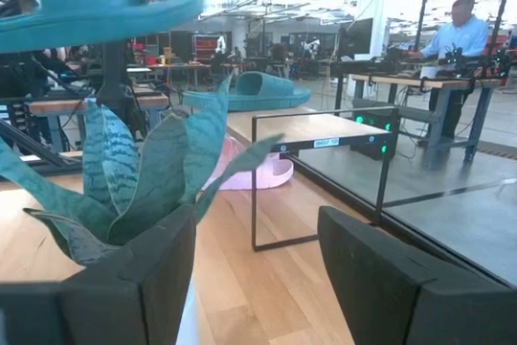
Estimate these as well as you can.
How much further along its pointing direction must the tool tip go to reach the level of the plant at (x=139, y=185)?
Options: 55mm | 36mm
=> 55mm
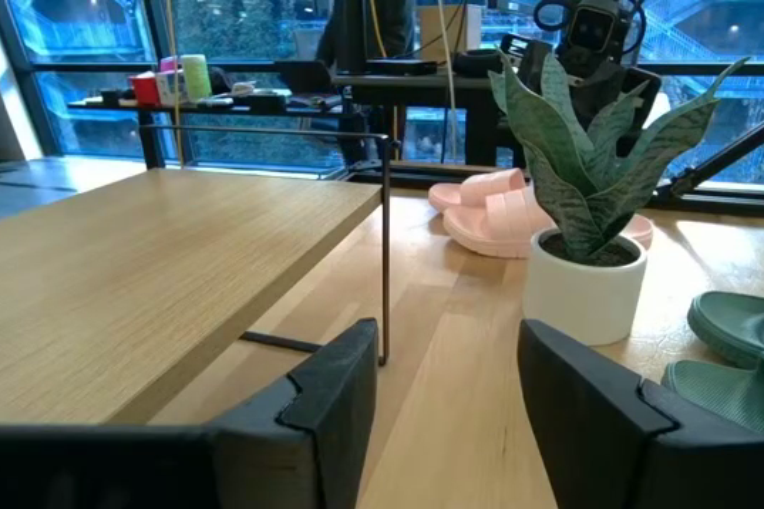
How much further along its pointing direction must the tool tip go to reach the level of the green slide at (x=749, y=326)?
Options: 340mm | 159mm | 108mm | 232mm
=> 232mm
